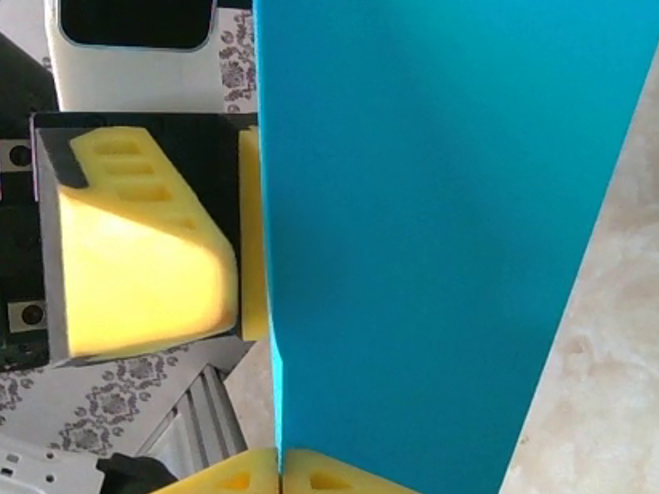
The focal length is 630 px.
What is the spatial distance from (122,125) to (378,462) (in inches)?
4.36

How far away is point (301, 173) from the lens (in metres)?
0.09

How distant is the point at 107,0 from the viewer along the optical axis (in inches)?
6.35

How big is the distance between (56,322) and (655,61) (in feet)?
1.70

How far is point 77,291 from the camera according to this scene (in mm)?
114

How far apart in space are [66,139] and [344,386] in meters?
0.09

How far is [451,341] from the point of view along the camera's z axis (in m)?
0.11

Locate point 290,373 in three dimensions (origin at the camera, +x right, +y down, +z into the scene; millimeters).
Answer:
(-7, 21, 104)

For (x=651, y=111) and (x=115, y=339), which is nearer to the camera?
(x=115, y=339)

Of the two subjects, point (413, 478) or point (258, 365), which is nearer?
point (413, 478)

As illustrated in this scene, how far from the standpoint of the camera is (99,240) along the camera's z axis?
111mm

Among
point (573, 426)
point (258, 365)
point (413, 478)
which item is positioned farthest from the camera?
point (258, 365)

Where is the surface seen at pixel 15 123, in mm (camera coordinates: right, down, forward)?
(-115, -45, 221)

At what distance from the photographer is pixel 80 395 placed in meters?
0.76

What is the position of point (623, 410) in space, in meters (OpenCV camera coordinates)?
(0.162, 0.091, 0.363)

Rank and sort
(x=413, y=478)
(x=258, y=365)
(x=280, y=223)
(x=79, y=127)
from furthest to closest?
1. (x=258, y=365)
2. (x=79, y=127)
3. (x=413, y=478)
4. (x=280, y=223)

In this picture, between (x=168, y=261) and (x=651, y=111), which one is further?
(x=651, y=111)

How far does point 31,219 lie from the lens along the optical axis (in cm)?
16.8

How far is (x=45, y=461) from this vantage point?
0.43 metres

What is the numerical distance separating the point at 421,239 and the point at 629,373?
0.32m

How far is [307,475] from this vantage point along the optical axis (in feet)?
0.27

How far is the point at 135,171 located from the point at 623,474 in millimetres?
319

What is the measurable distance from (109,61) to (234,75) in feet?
1.84
